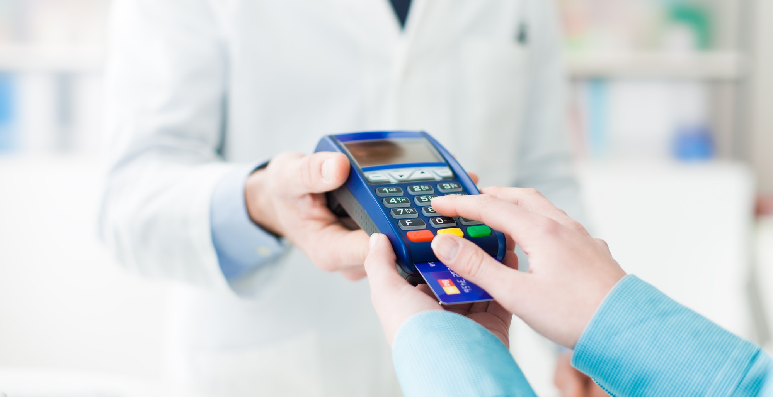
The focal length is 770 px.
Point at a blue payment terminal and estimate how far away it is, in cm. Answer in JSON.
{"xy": [404, 195], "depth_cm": 63.2}
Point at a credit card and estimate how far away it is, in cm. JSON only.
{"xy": [450, 284], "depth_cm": 52.2}
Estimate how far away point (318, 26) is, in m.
0.946
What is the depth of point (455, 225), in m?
0.598
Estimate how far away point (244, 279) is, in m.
0.874
